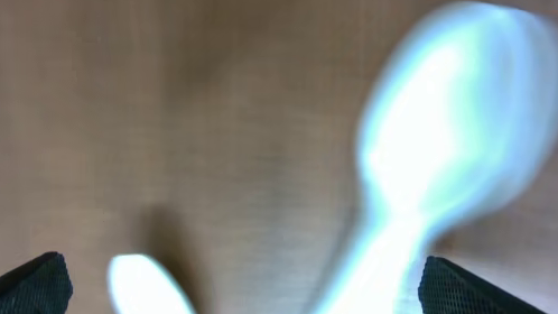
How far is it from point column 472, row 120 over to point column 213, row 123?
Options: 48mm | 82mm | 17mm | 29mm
82mm
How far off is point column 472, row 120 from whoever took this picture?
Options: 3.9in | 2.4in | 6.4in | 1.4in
3.9in
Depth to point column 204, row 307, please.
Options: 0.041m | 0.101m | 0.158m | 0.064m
0.158m
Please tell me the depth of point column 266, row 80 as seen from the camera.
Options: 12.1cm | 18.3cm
12.1cm
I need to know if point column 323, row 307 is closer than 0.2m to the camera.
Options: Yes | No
Yes
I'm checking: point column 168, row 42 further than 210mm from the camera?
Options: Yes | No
No
